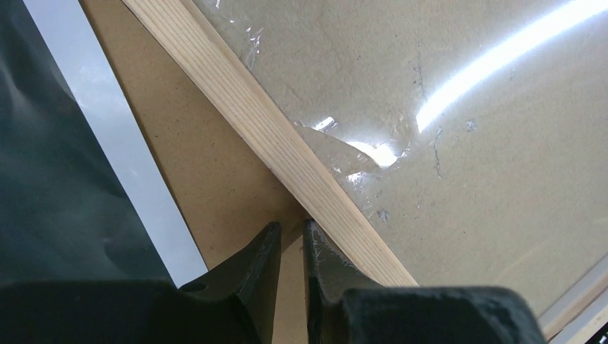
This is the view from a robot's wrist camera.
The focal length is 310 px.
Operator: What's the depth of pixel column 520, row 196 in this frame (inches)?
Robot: 8
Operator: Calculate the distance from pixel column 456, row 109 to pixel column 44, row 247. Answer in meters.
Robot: 0.21
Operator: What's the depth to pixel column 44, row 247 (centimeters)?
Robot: 13
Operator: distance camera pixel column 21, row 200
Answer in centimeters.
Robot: 12
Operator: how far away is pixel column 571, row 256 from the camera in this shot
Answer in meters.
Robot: 0.22
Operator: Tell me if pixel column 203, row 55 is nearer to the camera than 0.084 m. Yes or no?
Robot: No
